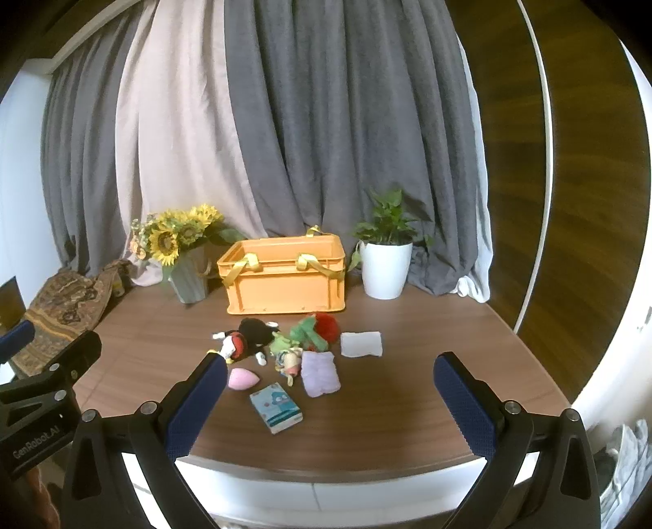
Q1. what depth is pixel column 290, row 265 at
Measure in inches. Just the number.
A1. 21.1

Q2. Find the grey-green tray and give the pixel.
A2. Not in frame.

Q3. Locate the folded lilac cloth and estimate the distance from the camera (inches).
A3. column 320, row 372, 14.3 in

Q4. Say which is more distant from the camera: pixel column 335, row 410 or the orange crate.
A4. orange crate

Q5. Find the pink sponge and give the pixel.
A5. column 242, row 379

